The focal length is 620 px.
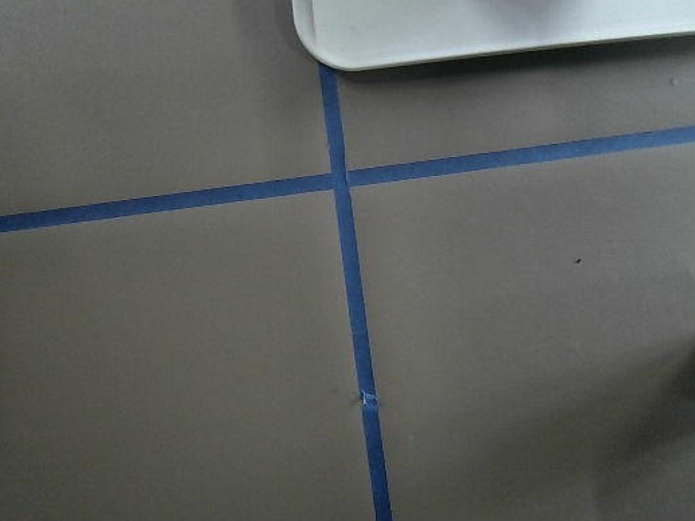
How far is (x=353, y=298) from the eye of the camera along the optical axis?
15.03 inches

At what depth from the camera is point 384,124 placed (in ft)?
1.237

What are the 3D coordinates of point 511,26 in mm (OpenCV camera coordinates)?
(99, -141, 371)

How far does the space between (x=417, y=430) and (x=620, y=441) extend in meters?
0.124

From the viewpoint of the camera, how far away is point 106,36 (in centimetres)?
37.4

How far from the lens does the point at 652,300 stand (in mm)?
383

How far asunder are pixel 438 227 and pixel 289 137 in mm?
106

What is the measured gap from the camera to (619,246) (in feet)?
1.251

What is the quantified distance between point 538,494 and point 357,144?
24.1 cm

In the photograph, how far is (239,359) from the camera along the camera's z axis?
0.383m

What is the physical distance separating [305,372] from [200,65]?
0.651ft

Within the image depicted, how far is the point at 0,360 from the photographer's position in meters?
0.381

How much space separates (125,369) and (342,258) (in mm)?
150

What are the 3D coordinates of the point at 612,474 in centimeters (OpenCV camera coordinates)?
(16.2, 13.1, 38.7)

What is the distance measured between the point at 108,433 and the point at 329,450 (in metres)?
0.136

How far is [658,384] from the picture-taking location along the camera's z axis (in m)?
0.385

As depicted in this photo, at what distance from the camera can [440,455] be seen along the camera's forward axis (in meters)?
0.386

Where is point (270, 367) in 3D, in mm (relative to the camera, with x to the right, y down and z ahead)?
(-47, 65, 383)
